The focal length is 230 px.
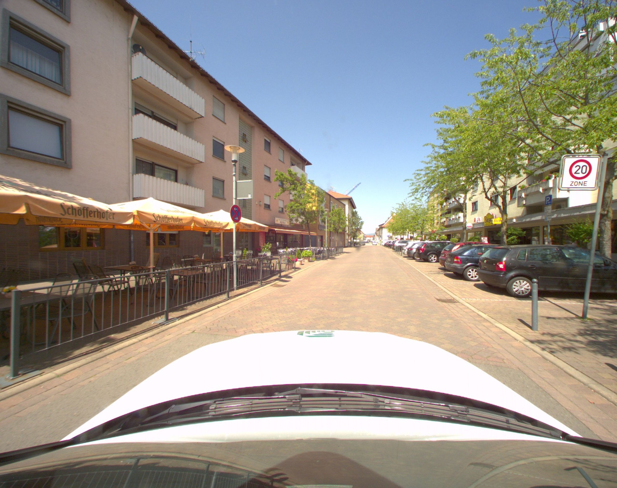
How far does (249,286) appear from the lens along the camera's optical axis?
8.08 metres

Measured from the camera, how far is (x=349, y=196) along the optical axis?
55.0 meters

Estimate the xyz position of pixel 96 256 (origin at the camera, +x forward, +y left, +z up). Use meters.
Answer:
(9.96, 9.35, -0.59)

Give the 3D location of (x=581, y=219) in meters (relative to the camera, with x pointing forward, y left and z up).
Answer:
(10.66, -12.41, 1.08)

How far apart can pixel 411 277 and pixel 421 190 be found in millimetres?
14284

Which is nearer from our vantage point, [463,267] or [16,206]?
[16,206]

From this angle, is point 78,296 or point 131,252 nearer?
point 78,296

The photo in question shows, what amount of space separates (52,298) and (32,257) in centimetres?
768

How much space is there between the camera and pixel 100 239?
10493 millimetres

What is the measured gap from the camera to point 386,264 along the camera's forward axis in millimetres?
15558

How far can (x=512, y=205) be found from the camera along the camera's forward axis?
22383 millimetres

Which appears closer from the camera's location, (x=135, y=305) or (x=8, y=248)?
(x=135, y=305)

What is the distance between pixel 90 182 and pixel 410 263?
17.7 meters

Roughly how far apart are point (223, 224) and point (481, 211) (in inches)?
1279

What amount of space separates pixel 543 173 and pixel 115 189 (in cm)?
2820

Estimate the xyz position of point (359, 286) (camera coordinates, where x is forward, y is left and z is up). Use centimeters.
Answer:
(799, -163, -150)

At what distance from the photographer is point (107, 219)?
4184mm

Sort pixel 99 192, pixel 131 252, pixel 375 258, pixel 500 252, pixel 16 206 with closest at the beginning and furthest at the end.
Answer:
pixel 16 206
pixel 500 252
pixel 99 192
pixel 131 252
pixel 375 258

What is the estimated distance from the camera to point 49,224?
5.16 m

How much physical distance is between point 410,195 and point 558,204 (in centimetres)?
951

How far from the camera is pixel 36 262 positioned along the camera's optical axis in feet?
27.2

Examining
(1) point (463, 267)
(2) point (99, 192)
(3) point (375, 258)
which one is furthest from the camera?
(3) point (375, 258)

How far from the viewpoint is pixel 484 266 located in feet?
24.4
